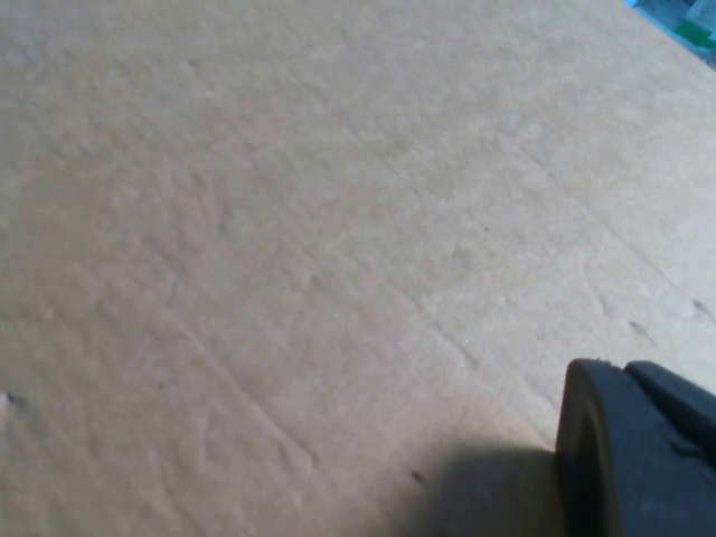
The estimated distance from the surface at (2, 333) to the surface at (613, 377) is 3.7 inches.
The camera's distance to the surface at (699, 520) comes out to 2.7 inches.
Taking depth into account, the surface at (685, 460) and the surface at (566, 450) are 1.2 inches apart.
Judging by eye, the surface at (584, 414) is 4.0 inches from the camera.
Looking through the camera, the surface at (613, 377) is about 4.4 inches away.
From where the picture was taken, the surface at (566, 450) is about 4.4 inches away.
